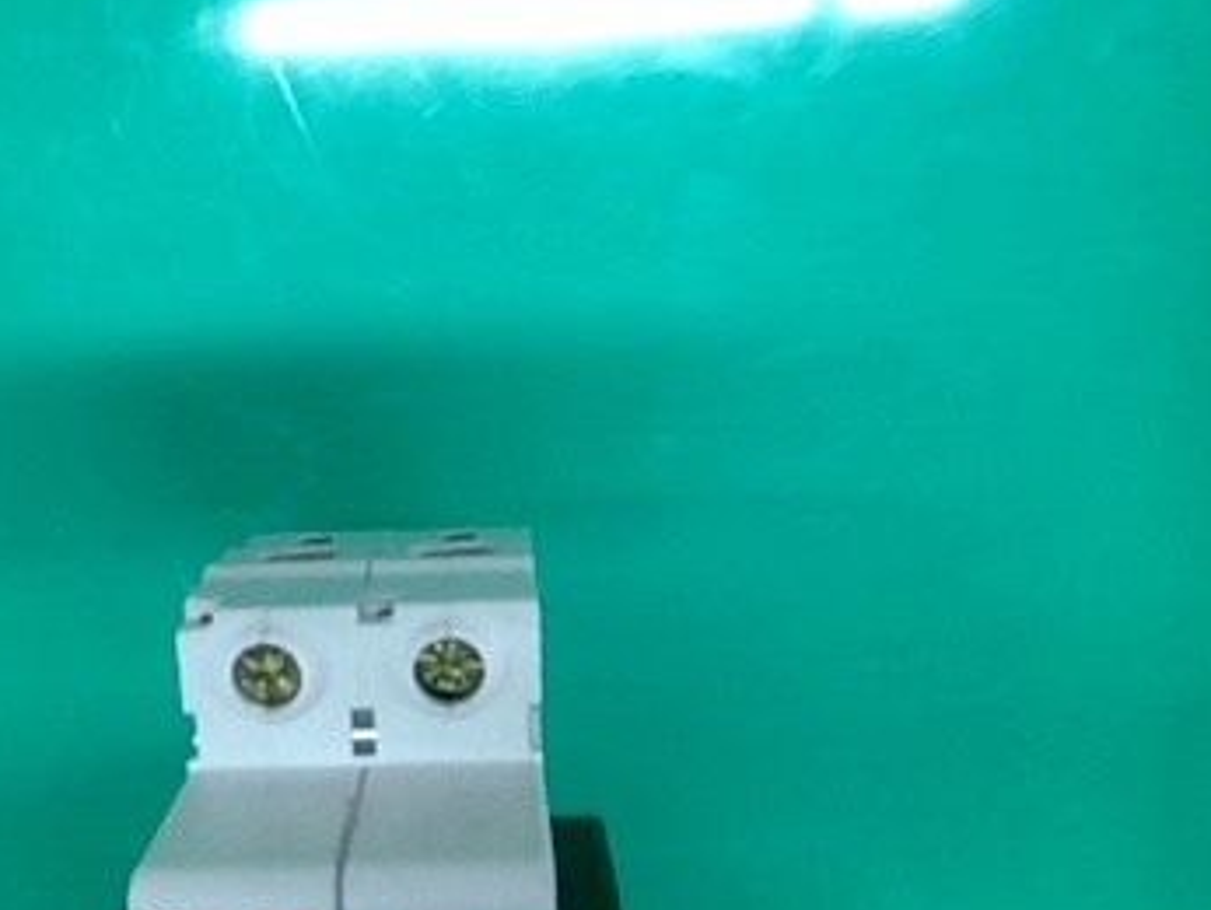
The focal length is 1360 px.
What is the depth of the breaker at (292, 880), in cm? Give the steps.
Actual size ≈ 3.6 cm
Edges: (134, 880), (554, 880)
Apparent size = 554 - 134 = 420 px
Depth = focal length * actual size / apparent size = 1360 * 3.6 / 420 = 11.7 cm
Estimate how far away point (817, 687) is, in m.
0.218
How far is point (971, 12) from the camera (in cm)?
20.2
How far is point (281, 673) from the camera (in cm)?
13.3
